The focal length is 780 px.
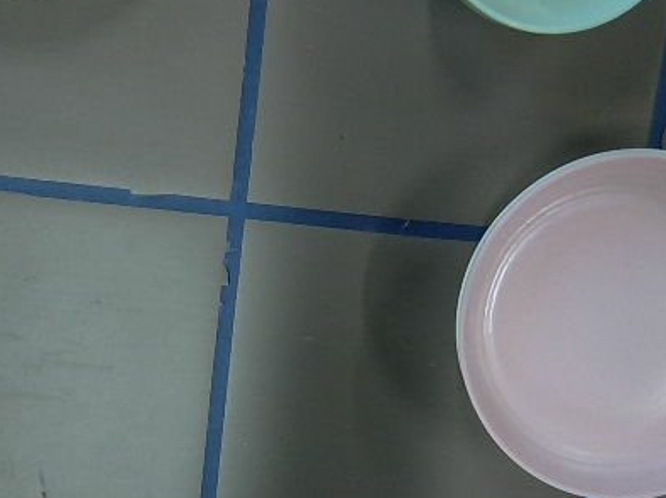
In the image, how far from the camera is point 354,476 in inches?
19.45

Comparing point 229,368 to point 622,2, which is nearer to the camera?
point 622,2

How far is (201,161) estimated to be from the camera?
470mm

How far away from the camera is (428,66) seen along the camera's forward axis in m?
0.477

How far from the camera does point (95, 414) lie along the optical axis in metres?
0.476

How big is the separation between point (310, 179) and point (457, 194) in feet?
0.293

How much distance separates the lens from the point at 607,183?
472 millimetres

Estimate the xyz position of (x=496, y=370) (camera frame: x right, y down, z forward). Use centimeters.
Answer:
(9.9, 7.4, 48.1)

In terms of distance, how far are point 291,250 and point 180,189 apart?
0.077 meters

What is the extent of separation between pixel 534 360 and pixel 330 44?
22.7cm

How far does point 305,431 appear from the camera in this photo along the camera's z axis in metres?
0.489

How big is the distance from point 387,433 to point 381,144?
0.590 ft

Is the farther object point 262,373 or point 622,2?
point 262,373

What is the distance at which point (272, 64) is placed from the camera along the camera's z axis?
0.469 m

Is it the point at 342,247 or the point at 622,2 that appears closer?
the point at 622,2

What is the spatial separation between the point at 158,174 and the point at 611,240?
0.902 ft

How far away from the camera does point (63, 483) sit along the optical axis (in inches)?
18.82

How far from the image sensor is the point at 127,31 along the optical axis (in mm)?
460

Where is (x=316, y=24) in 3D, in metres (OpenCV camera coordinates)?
(-0.010, -0.131, 0.469)

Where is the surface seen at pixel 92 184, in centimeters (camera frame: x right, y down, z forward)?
(-14.5, -3.9, 46.5)

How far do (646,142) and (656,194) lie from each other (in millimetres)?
34
